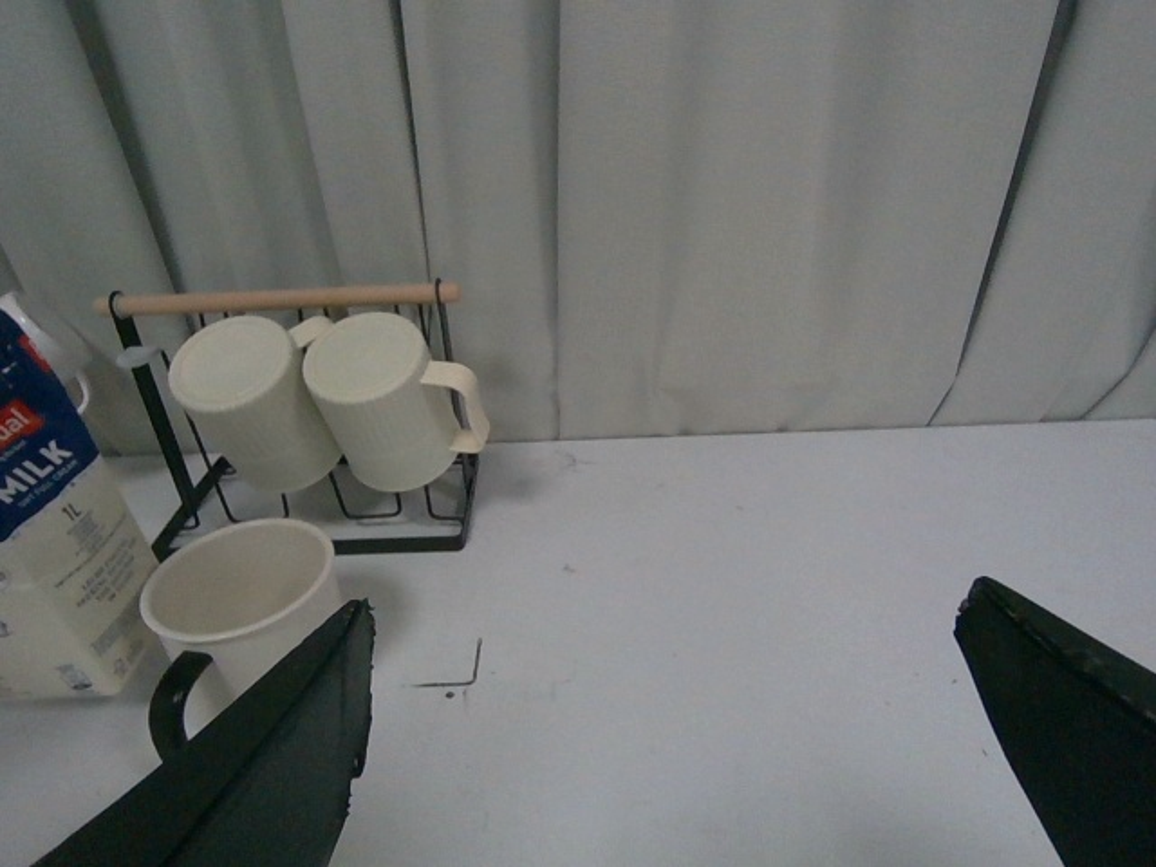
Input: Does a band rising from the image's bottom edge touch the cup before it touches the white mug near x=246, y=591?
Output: no
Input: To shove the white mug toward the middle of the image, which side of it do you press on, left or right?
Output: left
